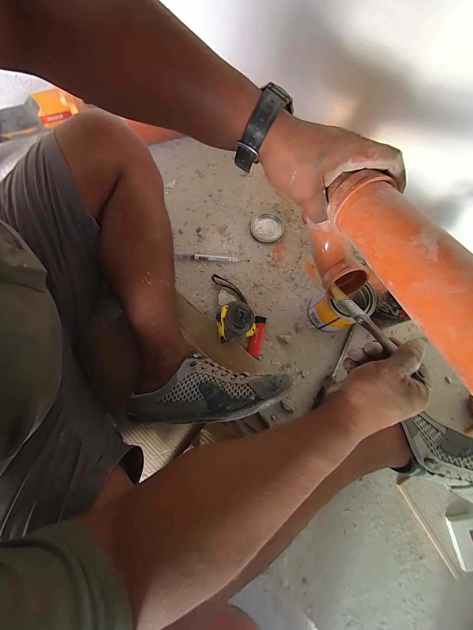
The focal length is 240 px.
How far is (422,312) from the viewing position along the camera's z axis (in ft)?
0.570

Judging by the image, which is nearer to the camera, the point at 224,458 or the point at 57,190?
the point at 224,458

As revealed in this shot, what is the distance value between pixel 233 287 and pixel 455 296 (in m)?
0.380

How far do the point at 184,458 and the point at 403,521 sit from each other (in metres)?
0.419

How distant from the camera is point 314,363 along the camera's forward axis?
471 millimetres

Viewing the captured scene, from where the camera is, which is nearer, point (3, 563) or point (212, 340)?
point (3, 563)

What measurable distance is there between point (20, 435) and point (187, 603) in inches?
8.52

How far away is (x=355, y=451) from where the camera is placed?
0.361 m

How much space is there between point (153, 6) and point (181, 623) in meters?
0.582

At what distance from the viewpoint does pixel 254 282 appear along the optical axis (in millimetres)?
508

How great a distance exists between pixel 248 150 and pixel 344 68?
1.117 ft

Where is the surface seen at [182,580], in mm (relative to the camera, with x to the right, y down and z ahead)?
(-38, 190, 172)

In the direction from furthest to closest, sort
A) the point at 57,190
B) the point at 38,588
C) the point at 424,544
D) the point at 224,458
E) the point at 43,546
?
1. the point at 424,544
2. the point at 57,190
3. the point at 224,458
4. the point at 43,546
5. the point at 38,588

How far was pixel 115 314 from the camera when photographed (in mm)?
479

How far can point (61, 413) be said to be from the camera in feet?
1.071

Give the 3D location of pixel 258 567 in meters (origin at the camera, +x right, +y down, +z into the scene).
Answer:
(0.026, 0.304, 0.288)

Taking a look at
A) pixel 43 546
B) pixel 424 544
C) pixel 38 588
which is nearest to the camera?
pixel 38 588

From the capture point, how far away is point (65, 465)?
291mm

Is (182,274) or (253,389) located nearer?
(253,389)

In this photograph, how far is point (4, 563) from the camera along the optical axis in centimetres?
14.5

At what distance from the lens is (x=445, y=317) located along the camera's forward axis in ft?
0.524

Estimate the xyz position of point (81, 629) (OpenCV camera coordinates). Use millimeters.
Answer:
(-92, 187, 143)

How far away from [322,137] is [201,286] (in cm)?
34.0
